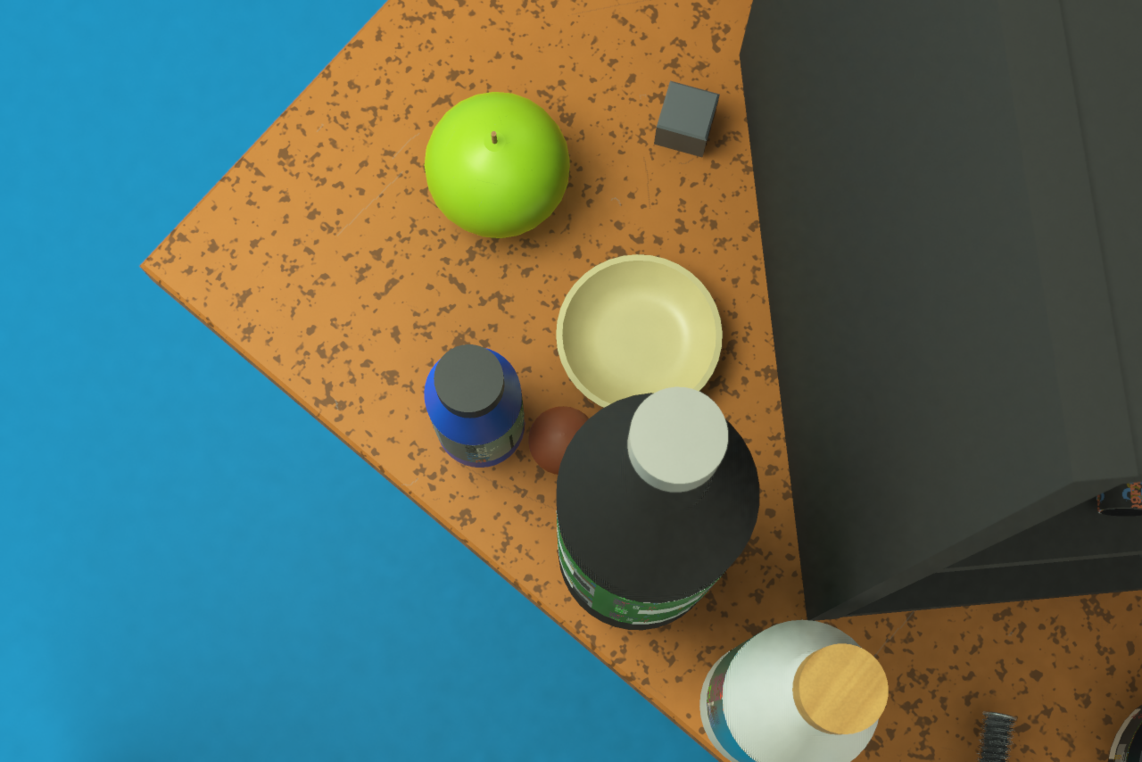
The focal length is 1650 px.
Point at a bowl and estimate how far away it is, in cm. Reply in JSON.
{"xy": [638, 329], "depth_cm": 81.4}
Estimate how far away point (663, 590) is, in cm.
60.2
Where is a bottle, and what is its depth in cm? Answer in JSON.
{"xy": [475, 405], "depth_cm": 70.6}
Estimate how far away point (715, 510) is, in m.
0.574
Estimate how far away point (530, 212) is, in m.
0.784
